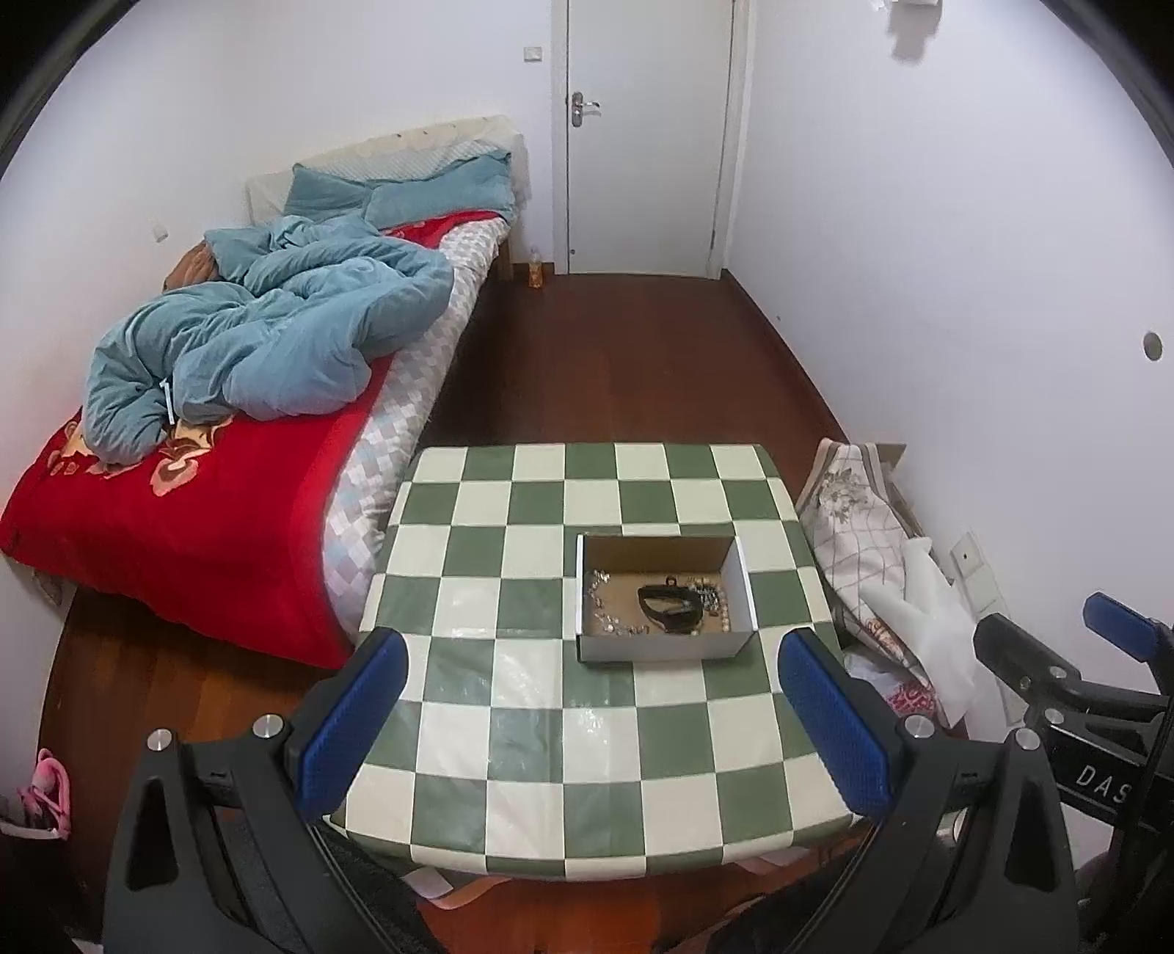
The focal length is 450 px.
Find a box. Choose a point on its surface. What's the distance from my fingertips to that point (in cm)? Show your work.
Where the fingertips would meet: pixel (589, 615), depth: about 13.1 cm
Box: pixel (633, 561), depth: about 52.0 cm
Forward = object depth - fingertip depth = 52.0 - 13.1 = 38.9 cm
Right of the fingertips: about 5.0 cm
Down from the fingertips: about 3.9 cm
Straight-line distance = sqrt(forward^2 + right^2 + down^2) = sqrt(38.9^2 + 5.0^2 + 3.9^2) = 39.4 cm
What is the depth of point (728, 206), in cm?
195.9
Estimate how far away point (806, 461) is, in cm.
133.4
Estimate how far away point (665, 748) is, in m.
0.399
